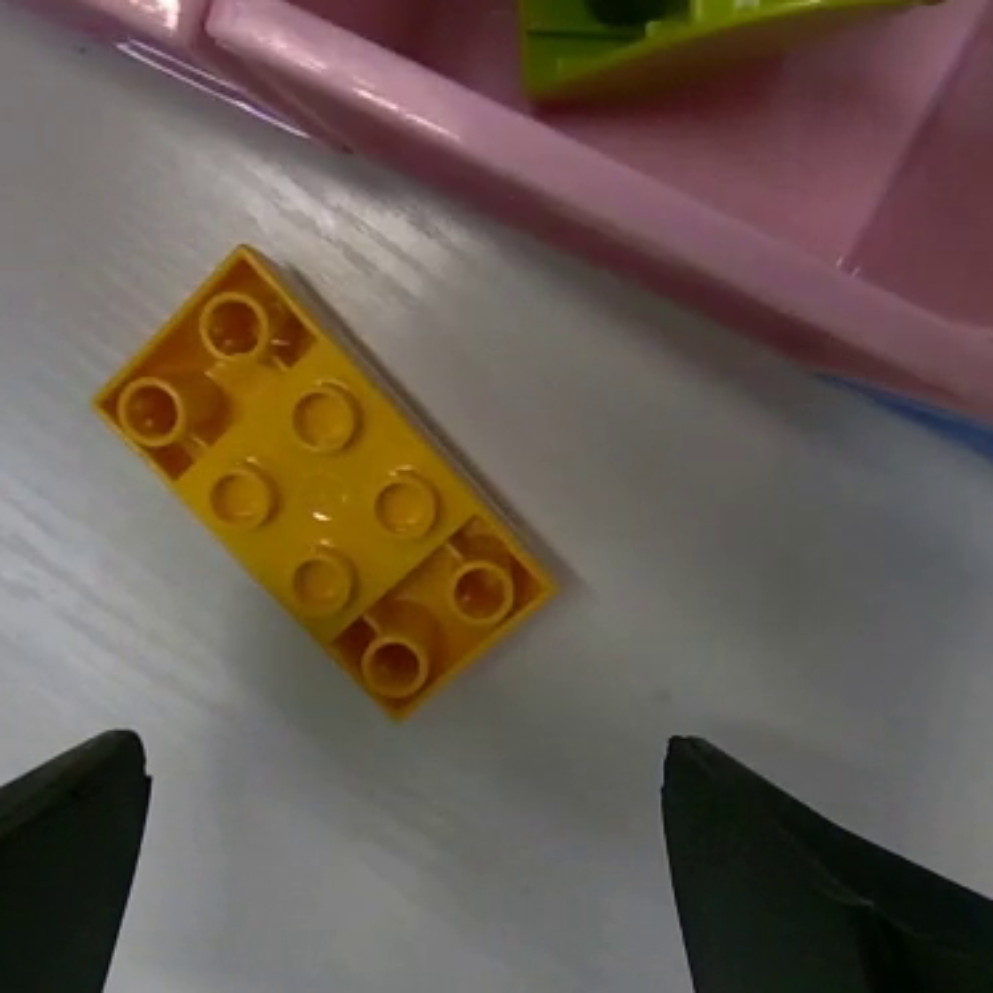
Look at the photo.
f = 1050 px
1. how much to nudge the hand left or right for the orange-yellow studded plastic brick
The lateral offset of the orange-yellow studded plastic brick from the gripper fingertips is 1.0 centimetres left.
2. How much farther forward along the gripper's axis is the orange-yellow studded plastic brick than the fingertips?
Along the gripper's pointing direction, the orange-yellow studded plastic brick lies ahead of the fingertips by 2.5 centimetres.
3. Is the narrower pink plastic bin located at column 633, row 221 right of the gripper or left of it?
To center on the narrower pink plastic bin, the arm must translate right.
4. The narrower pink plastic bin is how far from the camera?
Measured from the camera, the narrower pink plastic bin is 8.0 centimetres away.
